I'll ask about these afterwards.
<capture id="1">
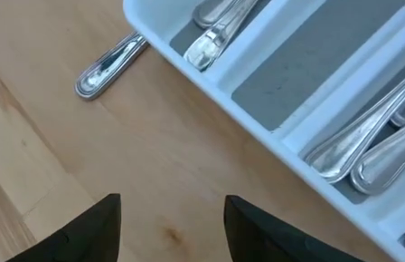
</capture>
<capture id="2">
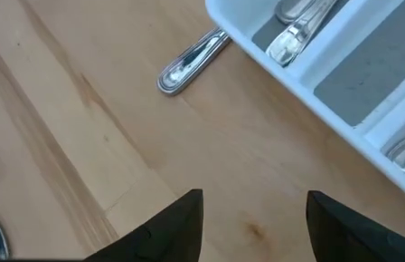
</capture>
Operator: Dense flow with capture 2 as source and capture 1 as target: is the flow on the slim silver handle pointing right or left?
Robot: left
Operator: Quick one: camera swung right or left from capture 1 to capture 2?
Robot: left
